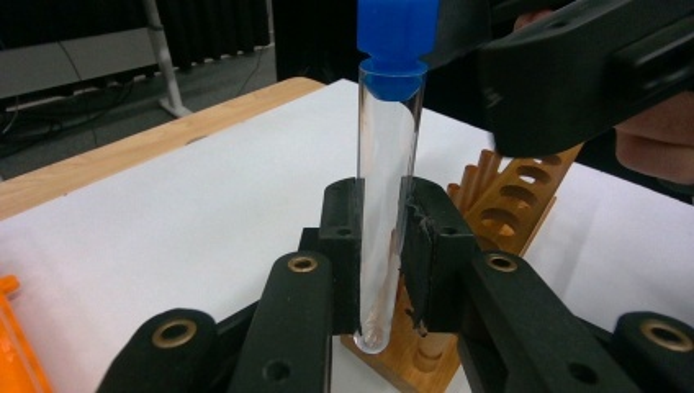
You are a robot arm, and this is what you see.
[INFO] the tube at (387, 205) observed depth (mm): 76
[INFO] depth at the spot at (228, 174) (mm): 360
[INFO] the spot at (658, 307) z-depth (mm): 267
